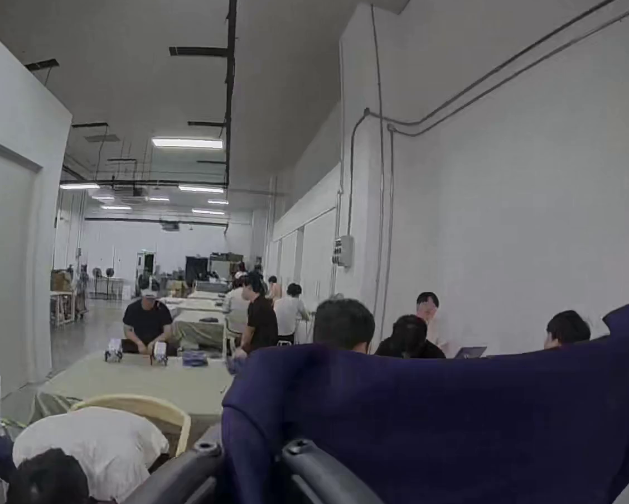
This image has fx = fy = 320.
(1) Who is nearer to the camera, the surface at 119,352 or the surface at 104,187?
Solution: surface at 119,352
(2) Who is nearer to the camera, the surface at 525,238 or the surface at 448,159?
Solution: surface at 525,238
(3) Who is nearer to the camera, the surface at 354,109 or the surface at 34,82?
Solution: surface at 34,82
